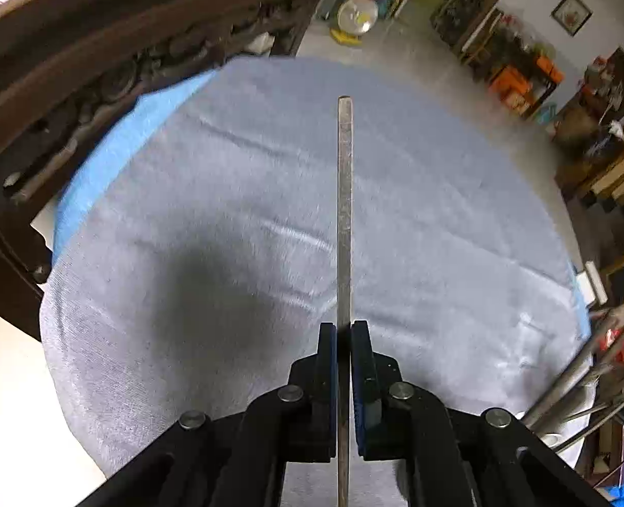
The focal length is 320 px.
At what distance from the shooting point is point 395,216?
38.6 centimetres

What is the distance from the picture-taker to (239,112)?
0.386 m

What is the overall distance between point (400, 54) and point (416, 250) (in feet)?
10.323

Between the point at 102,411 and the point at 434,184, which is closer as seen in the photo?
the point at 102,411

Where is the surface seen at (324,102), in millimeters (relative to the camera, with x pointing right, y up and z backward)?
(16, 243, -464)

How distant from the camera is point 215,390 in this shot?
0.747ft

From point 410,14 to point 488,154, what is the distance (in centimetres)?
453.6

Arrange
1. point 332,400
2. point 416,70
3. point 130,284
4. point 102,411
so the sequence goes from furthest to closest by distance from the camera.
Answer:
point 416,70 → point 130,284 → point 102,411 → point 332,400

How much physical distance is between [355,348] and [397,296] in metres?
0.240

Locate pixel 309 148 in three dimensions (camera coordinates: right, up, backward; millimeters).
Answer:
(-5, 138, -395)

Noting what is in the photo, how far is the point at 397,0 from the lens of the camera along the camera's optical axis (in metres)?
3.121

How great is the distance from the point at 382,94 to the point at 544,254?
46.5cm

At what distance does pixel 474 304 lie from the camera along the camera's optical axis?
36.2cm

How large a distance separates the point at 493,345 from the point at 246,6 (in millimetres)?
683

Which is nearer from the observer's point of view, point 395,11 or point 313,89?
point 313,89

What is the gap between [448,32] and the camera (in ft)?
11.769

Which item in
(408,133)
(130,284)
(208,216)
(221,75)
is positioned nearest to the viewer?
(130,284)

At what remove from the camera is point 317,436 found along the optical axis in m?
0.069

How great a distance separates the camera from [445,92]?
2.522m

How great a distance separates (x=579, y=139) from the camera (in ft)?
9.856

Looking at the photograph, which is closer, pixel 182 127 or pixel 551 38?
pixel 182 127

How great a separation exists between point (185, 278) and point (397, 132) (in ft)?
1.361

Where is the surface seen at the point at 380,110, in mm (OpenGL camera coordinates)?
(121, 260, -517)
